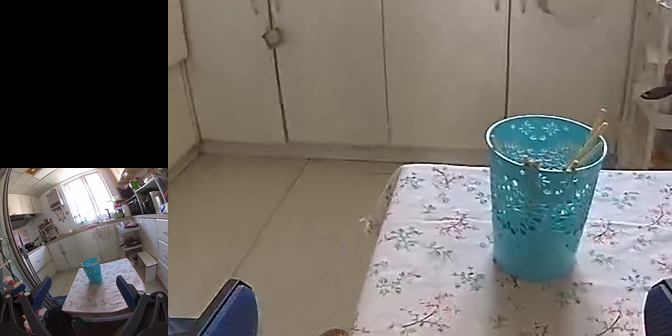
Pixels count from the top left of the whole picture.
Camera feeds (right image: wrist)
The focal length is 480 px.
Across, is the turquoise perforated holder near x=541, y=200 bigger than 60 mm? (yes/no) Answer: yes
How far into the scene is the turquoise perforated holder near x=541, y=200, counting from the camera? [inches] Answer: It's 19.1 in away.
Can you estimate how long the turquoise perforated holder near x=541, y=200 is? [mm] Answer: Maybe 197 mm.
